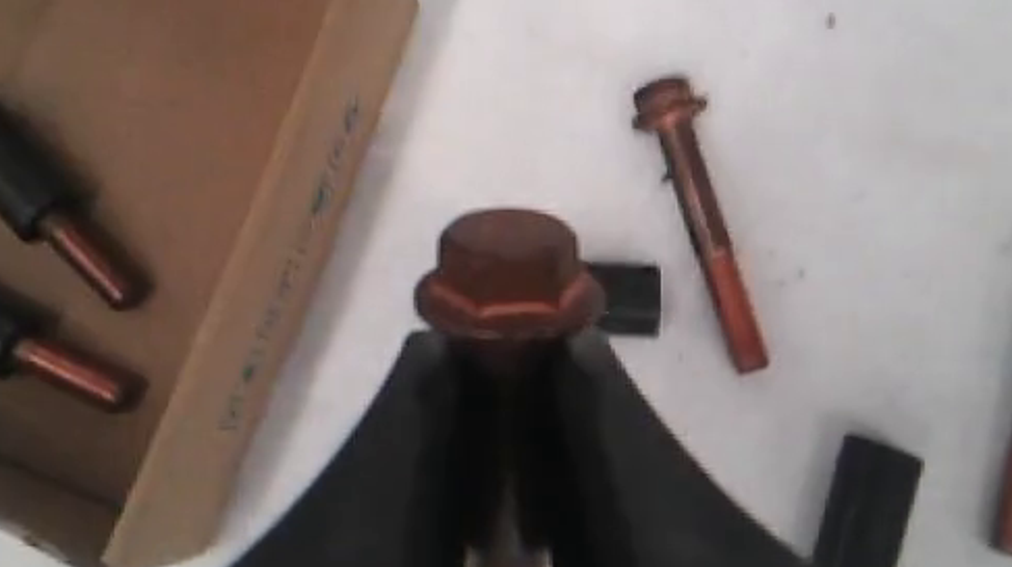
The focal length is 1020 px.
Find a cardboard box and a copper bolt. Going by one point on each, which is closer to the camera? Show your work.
Cardboard box: pixel (198, 42), depth: about 30.3 cm
Copper bolt: pixel (666, 104), depth: about 27.1 cm
Compare the depths: 27.1 < 30.3
Answer: copper bolt
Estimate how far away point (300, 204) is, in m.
0.252
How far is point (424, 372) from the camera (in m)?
0.103
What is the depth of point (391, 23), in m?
0.280
